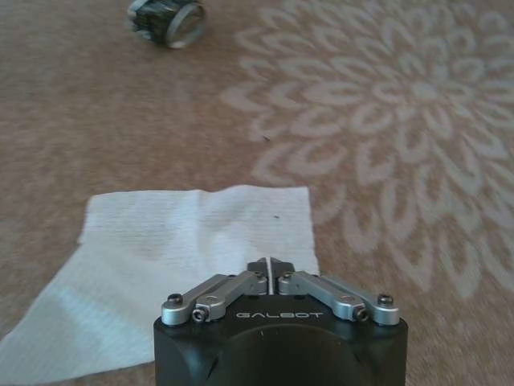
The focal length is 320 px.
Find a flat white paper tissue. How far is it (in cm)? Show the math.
Position in the image: (185, 257)
Edge pixels: (38, 296), (313, 241)
Apparent size = sqrt((313 - 38)^2 + (296 - 241)^2) = 280 px
Physical size ≈ 20.7 cm
Depth = focal length * physical size / apparent size = 320 * 20.7 / 280 = 23.7 cm
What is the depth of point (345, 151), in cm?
31.3
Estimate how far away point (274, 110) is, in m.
0.33
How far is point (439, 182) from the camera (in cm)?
30.5
